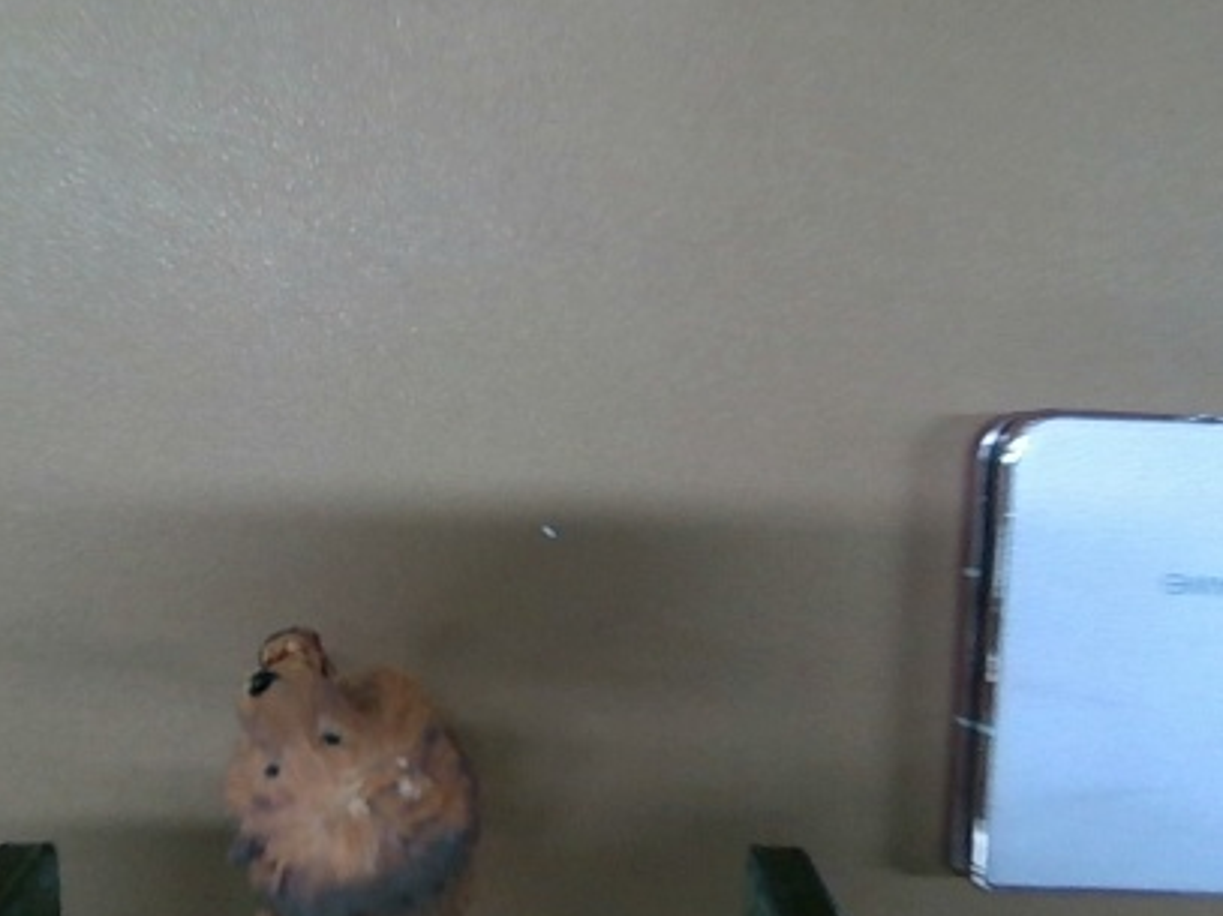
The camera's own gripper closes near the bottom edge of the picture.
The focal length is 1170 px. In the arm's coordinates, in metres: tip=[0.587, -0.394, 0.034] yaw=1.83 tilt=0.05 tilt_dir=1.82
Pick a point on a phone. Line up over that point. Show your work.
Phone: at (1191, 656)
Where the gripper would land: (405, 873)
Gap right in the image ≈ 0.136 m
Gap up in the image ≈ 0.018 m
Image right, in the arm's axes = (cos(yaw), sin(yaw)) = (cos(1.83), sin(1.83)) = (-0.256, 0.967)
Image up, in the arm's axes = (-sin(yaw), cos(yaw)) = (-0.967, -0.256)
Move = gap right × image right + gap up × image up = 0.136 × (-0.256, 0.967) + 0.018 × (-0.967, -0.256) = (-0.052, 0.127) m
Target = tip + move = (0.587, -0.394) + (-0.052, 0.127) = (0.535, -0.267) m
Distance to move = √((-0.052)² + 0.127²) = 0.137 m
Lined up before the move (within 0.02 m)? 0.137 ≥ 0.02, so no
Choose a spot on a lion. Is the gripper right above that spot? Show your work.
Lion: at (356, 854)
Where the gripper would land: (405, 873)
Gap right in the image ≈ -0.006 m
Gap up in the image ≈ 0.010 m
Image right, in the arm's axes = (cos(yaw), sin(yaw)) = (cos(1.83), sin(1.83)) = (-0.256, 0.967)
Image up, in the arm's axes = (-sin(yaw), cos(yaw)) = (-0.967, -0.256)
Move = gap right × image right + gap up × image up = -0.006 × (-0.256, 0.967) + 0.010 × (-0.967, -0.256) = (-0.008, -0.008) m
Target = tip + move = (0.587, -0.394) + (-0.008, -0.008) = (0.579, -0.402) m
Distance to move = √((-0.008)² + (-0.008)²) = 0.011 m
Lined up (within 0.02 m)? 0.011 < 0.02, so yes
